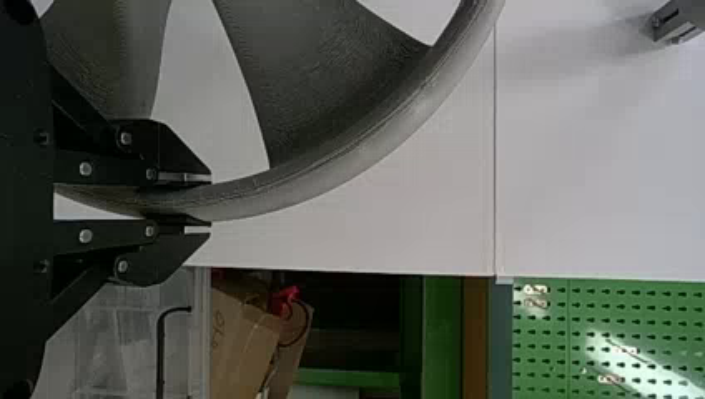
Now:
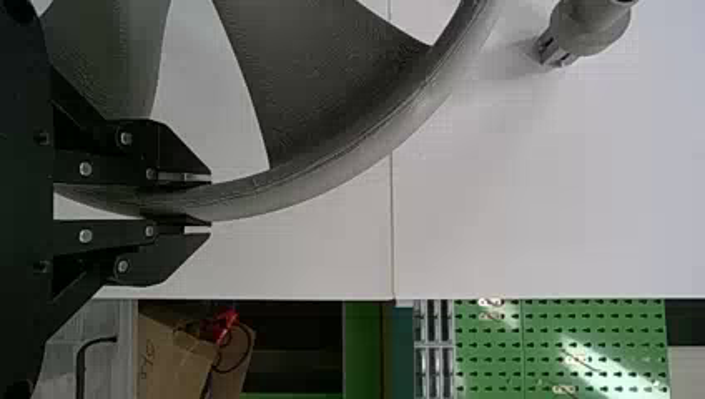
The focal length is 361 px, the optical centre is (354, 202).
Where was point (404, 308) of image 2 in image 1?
[504, 285]
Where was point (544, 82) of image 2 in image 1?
[657, 60]
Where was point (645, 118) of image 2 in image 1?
out of view
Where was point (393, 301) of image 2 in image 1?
[493, 277]
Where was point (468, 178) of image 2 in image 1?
[572, 158]
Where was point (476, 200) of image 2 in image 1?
[580, 180]
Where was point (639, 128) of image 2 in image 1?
out of view
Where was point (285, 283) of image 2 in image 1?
[386, 257]
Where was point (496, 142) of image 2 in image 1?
[603, 122]
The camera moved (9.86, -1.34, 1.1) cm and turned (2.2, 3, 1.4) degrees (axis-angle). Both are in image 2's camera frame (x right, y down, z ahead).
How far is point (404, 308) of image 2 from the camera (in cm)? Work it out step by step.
Same point in image 1: (504, 285)
Lens distortion: small
Without the rotation = (504, 285) rotated by (-2.2, -3, -1.4) degrees = (486, 294)
Parallax in x = 486 − 404 = 82 px
Pixels from centre = 486 − 354 = 132 px
Depth = (focal length × move right − pixels from centre × move ahead) ÷ parallax = (361 × 9.86 − 132 × 1.1) ÷ 82 = (3559.46 − 145.2) ÷ 82 = 3414.26 ÷ 82 = 41.6 cm
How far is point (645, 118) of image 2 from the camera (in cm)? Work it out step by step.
Same point in image 1: out of view, so can't triangulate
Depth ≈ 41.9 cm
